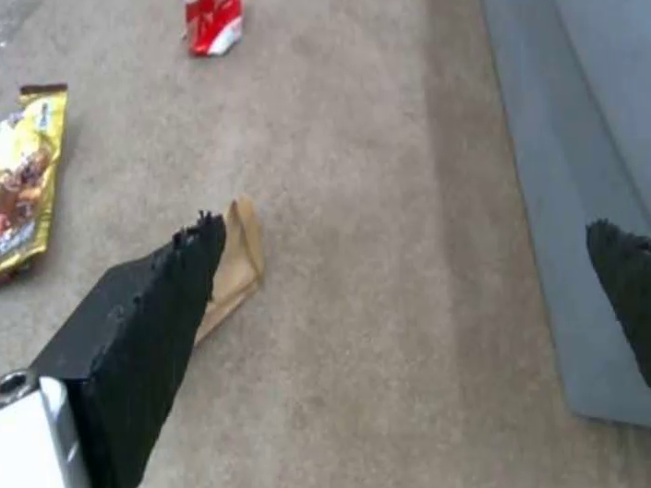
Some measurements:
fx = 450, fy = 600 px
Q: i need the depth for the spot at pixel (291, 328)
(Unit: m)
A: 0.464m
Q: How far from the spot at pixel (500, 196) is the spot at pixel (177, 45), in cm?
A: 51.8cm
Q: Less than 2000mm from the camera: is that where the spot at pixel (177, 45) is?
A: yes
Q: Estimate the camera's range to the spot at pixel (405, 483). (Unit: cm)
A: 38.8cm
